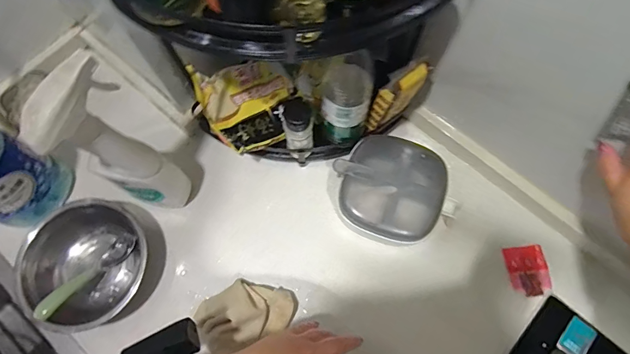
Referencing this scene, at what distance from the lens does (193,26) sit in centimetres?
35.0

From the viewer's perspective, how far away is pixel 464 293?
53.8 cm

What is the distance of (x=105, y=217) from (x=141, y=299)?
0.429 ft

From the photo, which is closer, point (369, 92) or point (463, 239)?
point (369, 92)

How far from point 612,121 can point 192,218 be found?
534mm

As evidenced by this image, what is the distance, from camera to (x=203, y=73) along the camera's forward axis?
1.824 ft

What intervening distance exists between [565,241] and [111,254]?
0.65 m

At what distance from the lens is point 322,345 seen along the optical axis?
0.38 meters

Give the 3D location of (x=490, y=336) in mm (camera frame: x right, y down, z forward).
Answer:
(238, 217, 519)

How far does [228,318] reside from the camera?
473 mm

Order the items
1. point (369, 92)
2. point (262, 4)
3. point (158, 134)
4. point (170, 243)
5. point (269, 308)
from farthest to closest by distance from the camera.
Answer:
point (158, 134)
point (170, 243)
point (269, 308)
point (369, 92)
point (262, 4)

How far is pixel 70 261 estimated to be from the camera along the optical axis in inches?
21.44

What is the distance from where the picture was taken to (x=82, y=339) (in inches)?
19.54

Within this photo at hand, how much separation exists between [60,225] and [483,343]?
0.60m

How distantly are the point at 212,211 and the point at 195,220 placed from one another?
0.097 feet

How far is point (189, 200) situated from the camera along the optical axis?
583 mm

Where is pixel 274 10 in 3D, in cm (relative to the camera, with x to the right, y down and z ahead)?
(-3.3, -13.9, 31.9)

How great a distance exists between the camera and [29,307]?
48.1 centimetres

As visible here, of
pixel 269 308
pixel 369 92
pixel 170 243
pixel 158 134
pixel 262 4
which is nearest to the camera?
pixel 262 4

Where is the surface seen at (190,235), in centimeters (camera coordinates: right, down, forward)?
(-18.6, 8.7, 57.1)

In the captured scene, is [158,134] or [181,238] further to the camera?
[158,134]

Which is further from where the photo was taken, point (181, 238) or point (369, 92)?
point (181, 238)

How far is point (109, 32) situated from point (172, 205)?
0.31m
